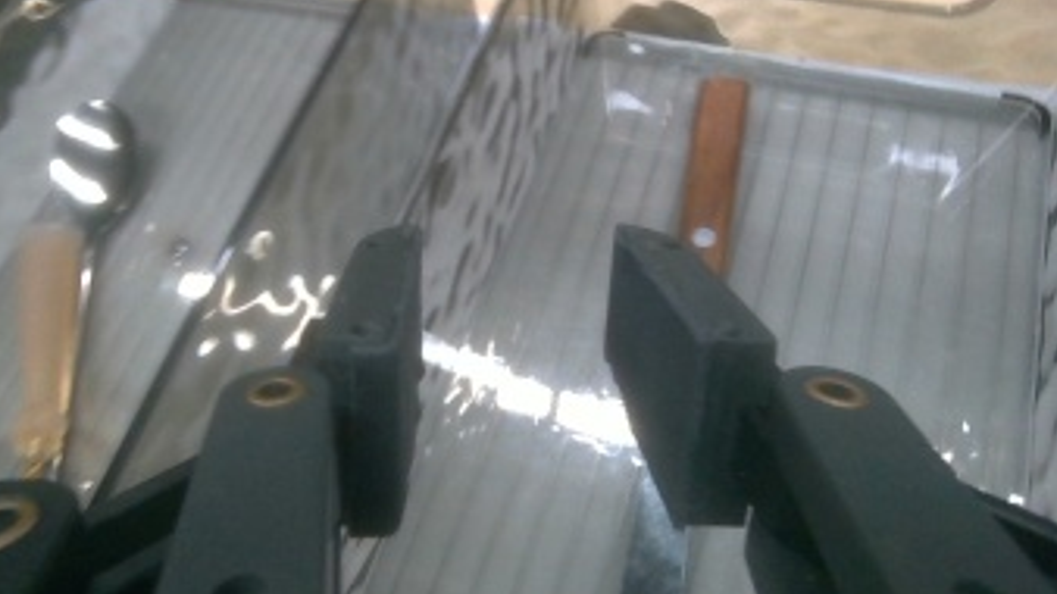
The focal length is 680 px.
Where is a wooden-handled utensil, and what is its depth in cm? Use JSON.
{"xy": [714, 164], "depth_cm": 21.0}
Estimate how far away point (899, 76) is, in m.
0.222
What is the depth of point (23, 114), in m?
0.259
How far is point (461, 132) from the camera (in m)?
0.169
